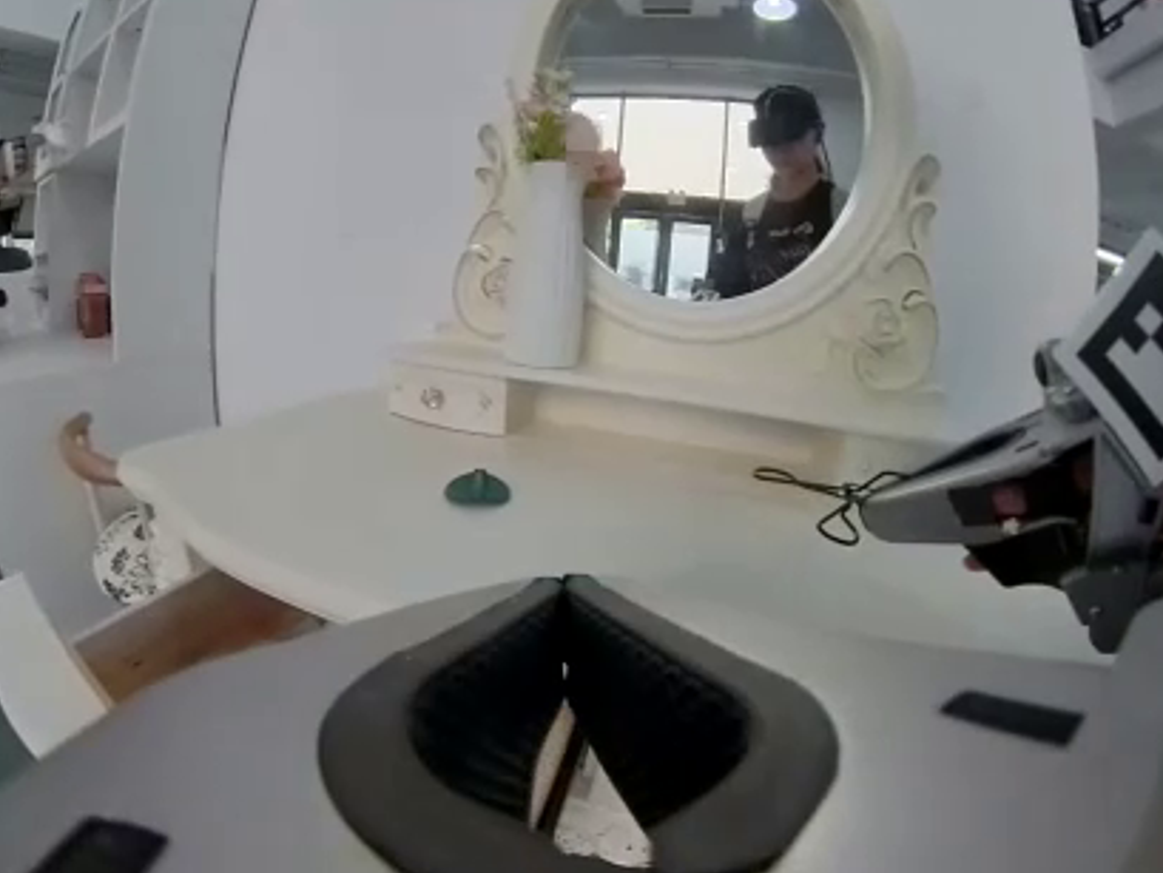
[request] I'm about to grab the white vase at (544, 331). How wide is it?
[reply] I'd estimate 8.4 centimetres.
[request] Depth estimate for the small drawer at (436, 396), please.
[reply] Estimated at 51.8 centimetres.
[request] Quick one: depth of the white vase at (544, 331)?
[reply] Depth: 49.1 centimetres.
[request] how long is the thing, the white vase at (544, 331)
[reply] I'd guess 23.7 centimetres.
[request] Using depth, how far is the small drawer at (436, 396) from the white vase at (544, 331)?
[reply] Around 15.7 centimetres, point to point.
